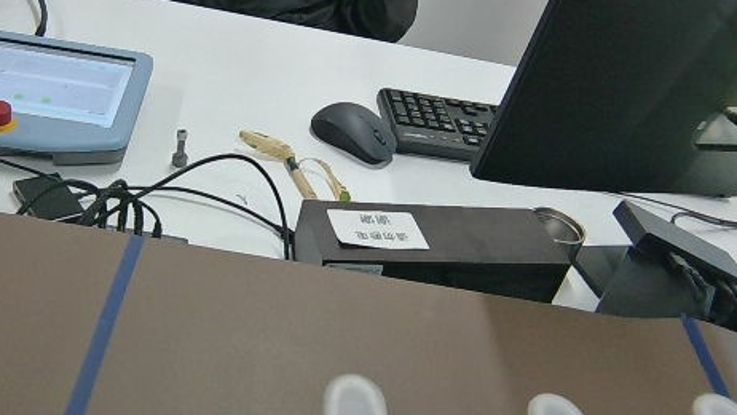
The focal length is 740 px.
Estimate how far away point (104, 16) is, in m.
1.04
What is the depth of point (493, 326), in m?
0.50
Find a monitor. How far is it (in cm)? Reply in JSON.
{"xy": [662, 29], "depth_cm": 52.5}
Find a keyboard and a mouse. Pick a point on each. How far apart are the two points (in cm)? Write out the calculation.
Keyboard: pixel (433, 125), depth: about 91.3 cm
Mouse: pixel (351, 128), depth: about 85.0 cm
Difference in the image plane: about 10.7 cm
Depth difference = 91.3 - 85.0 = 6.3 cm
Total distance = sqrt(difference in the image plane^2 + depth difference^2) = sqrt(10.7^2 + 6.3^2) = 12.4 cm
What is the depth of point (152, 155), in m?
0.78
